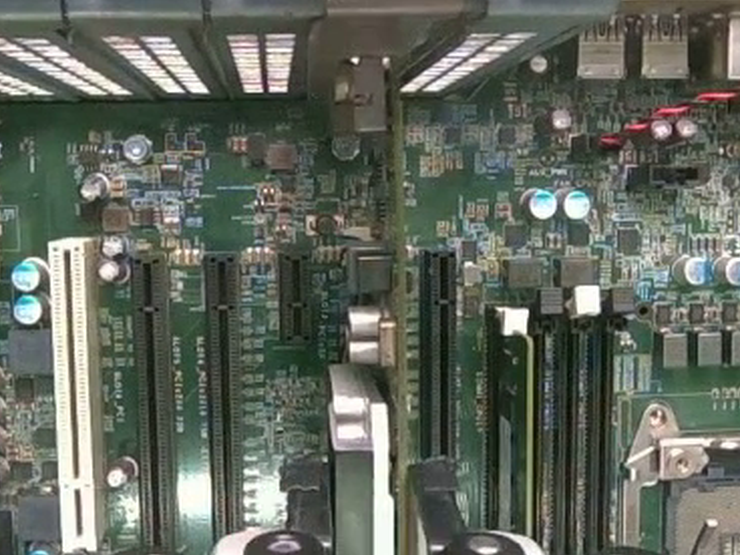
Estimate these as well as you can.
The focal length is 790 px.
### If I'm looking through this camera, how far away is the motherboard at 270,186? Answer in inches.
8.8 inches

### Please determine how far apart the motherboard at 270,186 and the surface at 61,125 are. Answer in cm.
6.1 centimeters

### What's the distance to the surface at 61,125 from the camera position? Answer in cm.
21.5 centimeters

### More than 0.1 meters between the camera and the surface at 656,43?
Yes

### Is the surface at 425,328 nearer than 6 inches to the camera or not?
No

